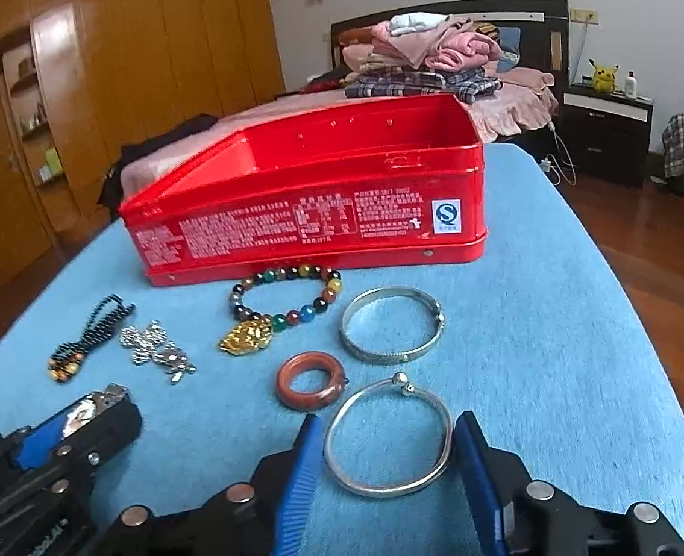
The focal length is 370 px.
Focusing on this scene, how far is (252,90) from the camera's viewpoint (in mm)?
3275

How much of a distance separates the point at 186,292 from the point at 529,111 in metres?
1.772

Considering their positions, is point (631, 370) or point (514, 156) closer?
point (631, 370)

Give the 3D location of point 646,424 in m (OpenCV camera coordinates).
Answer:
(0.110, 0.051, 0.093)

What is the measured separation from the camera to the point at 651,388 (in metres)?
0.105

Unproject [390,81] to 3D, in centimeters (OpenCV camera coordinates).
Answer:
(16.9, -79.6, 132.8)

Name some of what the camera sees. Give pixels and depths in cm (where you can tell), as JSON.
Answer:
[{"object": "blue-covered table", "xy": [569, 368], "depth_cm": 12.5}, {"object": "thin silver bangle", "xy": [389, 440]}, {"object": "brown ring", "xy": [307, 380]}, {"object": "wide silver bangle", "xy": [392, 323]}]

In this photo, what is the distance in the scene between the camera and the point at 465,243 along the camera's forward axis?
194mm

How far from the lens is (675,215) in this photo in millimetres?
1154

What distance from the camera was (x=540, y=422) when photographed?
110 millimetres

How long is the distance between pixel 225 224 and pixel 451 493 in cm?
18.6

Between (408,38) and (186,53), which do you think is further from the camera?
(186,53)

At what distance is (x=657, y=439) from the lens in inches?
3.42

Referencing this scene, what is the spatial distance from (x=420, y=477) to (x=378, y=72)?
5.119ft

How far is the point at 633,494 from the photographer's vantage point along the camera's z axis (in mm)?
75

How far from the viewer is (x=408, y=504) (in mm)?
98

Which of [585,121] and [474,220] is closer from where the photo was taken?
[474,220]

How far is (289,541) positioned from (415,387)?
0.083 metres
